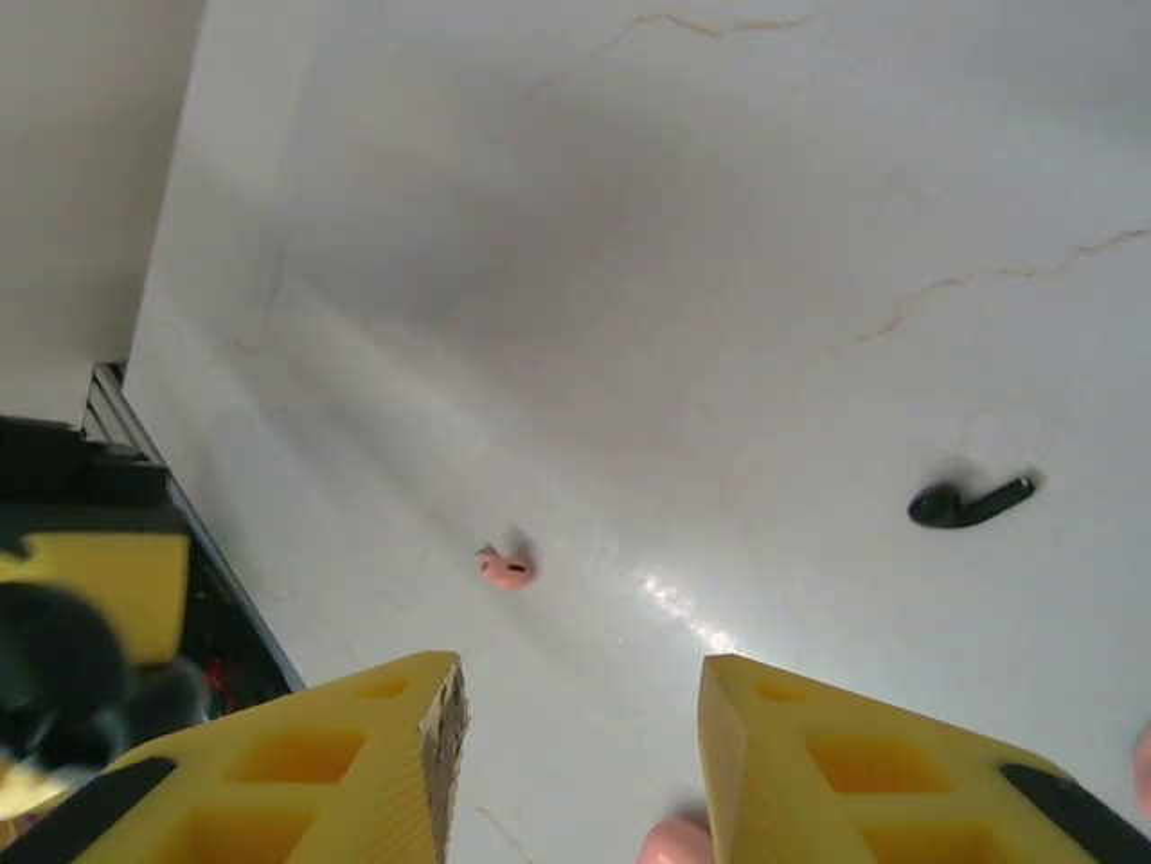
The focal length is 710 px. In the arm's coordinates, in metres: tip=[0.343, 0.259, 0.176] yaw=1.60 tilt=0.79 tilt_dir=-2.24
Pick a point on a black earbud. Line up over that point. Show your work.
Black earbud: at (937, 508)
Going straight down, the gripper lands at: (894, 544)
Error right in the image: about 0.013 m
Error up in the image: about 0.013 m
Image right, in the arm's axes = (cos(yaw), sin(yaw)) = (cos(1.60), sin(1.60)) = (-0.029, 1.000)
Image up, in the arm's axes = (-sin(yaw), cos(yaw)) = (-1.000, -0.029)
Move = error right * image right + error up * image up = 0.013 * (-0.029, 1.000) + 0.013 * (-1.000, -0.029) = (-0.013, 0.013) m
Goal = tip + move = (0.343, 0.259) + (-0.013, 0.013) = (0.330, 0.272) m
Distance to move = sqrt((-0.013)^2 + 0.013^2) = 0.018 m
Lined up to begin with (within 0.02 m)? 0.018 < 0.02, so yes
